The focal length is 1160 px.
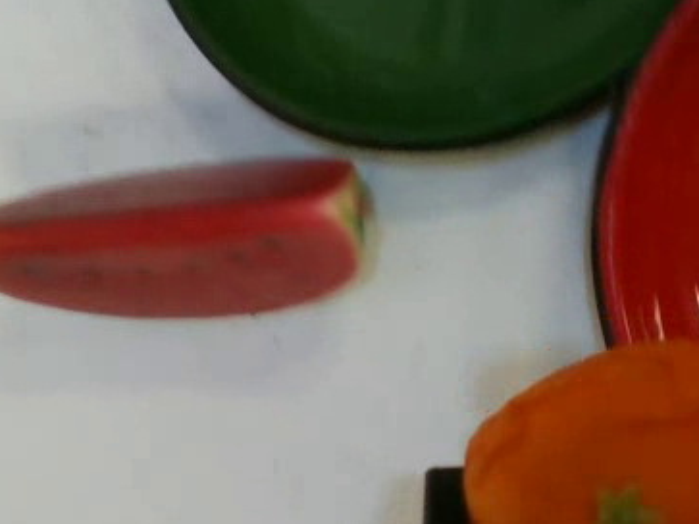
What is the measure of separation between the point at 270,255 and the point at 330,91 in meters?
0.07

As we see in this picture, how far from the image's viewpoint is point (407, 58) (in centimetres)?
41.3

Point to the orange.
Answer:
(653, 523)

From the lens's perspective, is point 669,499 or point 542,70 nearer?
point 669,499

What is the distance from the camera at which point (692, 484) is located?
0.491 feet

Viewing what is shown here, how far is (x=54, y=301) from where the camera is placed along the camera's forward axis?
16.64 inches

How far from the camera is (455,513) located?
16.2 cm

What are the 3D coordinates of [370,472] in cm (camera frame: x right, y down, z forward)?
(0.7, 7.5, 41.2)

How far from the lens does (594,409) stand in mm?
163

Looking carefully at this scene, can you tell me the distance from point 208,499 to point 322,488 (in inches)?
1.81

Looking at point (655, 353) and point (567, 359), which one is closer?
point (655, 353)

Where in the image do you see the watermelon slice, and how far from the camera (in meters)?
(156, 237), 0.370 meters

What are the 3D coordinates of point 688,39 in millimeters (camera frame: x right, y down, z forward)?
(102, -67, 348)

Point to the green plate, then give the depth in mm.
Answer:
[370,14], 420 mm

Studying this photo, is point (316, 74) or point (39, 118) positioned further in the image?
point (39, 118)

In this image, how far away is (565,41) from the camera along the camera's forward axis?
0.39m

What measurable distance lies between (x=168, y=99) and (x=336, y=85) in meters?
0.07

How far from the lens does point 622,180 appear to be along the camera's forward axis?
0.35 m

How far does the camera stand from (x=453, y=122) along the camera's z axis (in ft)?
1.27

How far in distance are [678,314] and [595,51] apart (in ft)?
0.29
